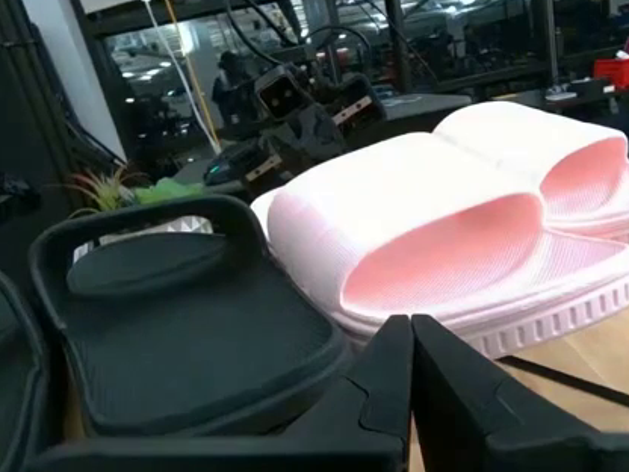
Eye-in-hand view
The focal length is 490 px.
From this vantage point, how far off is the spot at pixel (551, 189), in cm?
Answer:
22.1 centimetres
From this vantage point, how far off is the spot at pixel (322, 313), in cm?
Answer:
16.2 centimetres
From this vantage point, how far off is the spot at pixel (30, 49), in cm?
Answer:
70.3 centimetres
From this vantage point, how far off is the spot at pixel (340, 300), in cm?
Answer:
16.2 centimetres
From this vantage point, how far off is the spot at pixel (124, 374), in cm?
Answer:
15.2 centimetres
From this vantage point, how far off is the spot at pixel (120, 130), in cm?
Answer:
385.9 centimetres
